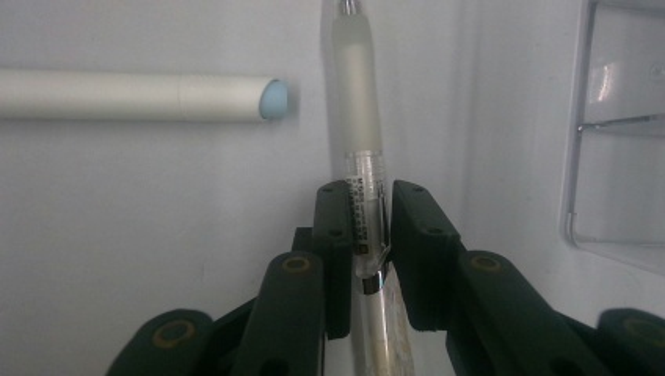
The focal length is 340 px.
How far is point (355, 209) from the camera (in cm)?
8.8
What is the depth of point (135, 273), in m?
0.10
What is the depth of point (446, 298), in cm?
7.2
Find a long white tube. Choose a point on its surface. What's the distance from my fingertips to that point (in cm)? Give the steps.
Where the fingertips would meet: pixel (359, 207), depth ~ 11.2 cm
Long white tube: pixel (43, 94), depth ~ 8.6 cm
Forward = object depth - fingertip depth = 8.6 - 11.2 = -2.6 cm
Right of the fingertips ~ -8.2 cm
Down from the fingertips ~ -3.0 cm
Straight-line distance = sqrt(forward**2 + right**2 + down**2) = sqrt((-2.6)**2 + (-8.2)**2 + (-3.0)**2) = 9.1 cm
